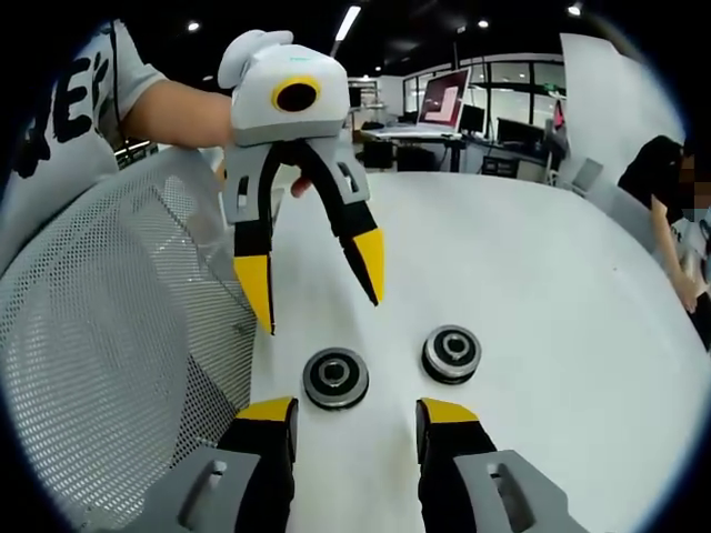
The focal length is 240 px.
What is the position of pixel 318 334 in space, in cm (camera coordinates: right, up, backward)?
(-3.2, -4.1, -18.5)

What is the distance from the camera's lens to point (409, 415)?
131 millimetres

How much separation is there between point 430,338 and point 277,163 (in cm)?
17.2

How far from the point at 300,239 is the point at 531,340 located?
0.290m

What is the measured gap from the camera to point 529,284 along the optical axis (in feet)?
0.717

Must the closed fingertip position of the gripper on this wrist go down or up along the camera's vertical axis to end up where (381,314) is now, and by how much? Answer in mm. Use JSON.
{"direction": "up", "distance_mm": 35}

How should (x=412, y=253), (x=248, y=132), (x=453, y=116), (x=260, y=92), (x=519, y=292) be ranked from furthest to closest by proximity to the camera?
(x=453, y=116) > (x=412, y=253) > (x=519, y=292) > (x=248, y=132) > (x=260, y=92)

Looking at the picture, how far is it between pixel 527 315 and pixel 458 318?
0.078m

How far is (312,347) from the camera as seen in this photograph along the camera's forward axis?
0.176m

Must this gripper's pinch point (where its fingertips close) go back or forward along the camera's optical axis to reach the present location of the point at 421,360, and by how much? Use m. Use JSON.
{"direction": "forward", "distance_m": 0.033}

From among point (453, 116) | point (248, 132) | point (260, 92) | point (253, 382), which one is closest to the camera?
point (260, 92)

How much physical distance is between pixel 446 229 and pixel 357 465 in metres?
0.303

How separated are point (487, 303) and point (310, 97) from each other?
22.2 cm

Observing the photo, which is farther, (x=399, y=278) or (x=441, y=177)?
(x=441, y=177)

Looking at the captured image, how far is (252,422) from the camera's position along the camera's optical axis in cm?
7.5

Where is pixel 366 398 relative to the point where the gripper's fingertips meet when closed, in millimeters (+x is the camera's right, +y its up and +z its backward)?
(2, -14, -17)

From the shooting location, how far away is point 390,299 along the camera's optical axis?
0.211 m

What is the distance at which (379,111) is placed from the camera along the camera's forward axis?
120.75 inches

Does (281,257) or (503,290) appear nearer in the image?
(503,290)

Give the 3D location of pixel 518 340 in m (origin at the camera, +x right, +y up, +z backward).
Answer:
(0.140, -0.050, -0.166)

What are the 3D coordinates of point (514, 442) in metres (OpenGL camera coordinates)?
(0.105, -0.106, -0.103)

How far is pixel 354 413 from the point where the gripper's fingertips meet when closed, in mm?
25

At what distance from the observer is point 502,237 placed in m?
0.298

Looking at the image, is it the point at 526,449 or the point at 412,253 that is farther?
the point at 412,253

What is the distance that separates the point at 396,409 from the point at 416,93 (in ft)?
16.396

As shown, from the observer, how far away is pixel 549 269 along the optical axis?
9.40 inches

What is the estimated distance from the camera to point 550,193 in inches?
21.25
